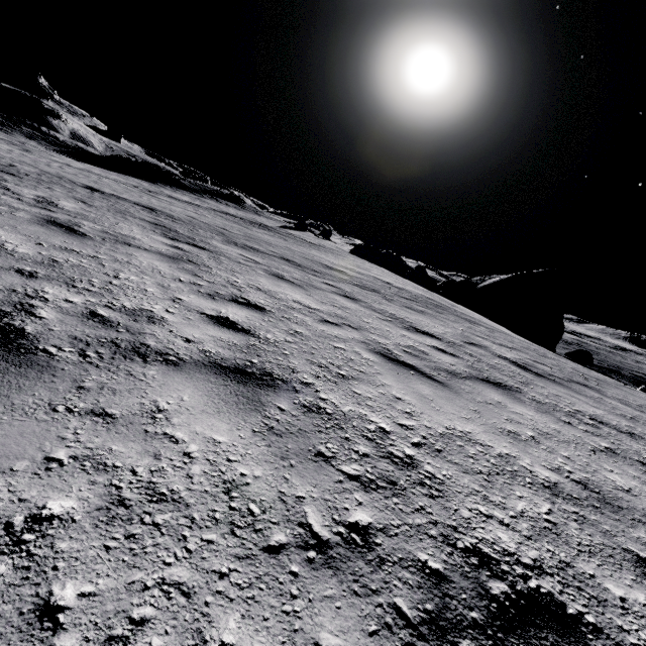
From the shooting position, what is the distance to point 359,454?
2.19 meters

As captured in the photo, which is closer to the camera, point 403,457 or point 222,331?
point 403,457

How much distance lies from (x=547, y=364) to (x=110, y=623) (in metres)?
10.1

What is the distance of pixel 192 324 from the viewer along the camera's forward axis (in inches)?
130

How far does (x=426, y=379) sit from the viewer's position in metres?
4.20

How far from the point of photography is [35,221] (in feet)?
16.5

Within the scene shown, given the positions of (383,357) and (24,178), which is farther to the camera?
(24,178)

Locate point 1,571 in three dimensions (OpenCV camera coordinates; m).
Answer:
(-1.00, 0.77, 1.00)

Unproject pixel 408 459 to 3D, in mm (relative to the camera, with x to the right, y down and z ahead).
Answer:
(613, 983, 2322)

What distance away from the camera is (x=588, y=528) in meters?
2.28

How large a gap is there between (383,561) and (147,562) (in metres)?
0.99

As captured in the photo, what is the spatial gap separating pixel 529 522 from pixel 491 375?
144 inches

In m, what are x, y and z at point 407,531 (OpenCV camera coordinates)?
(0.44, 1.10, 1.70)

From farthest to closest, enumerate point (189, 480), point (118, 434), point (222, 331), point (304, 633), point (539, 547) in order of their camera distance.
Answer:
point (222, 331) > point (539, 547) > point (118, 434) > point (189, 480) > point (304, 633)

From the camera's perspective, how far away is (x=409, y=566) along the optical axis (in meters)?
1.50

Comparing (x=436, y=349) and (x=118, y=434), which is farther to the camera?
(x=436, y=349)

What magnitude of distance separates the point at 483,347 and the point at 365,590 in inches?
291

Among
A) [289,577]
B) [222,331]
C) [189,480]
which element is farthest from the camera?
[222,331]

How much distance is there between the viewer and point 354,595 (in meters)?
1.30

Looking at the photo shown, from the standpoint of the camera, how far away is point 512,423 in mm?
3729

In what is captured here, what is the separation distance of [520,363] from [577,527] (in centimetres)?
574

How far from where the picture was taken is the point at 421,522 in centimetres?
179

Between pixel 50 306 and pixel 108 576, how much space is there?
2.43 meters
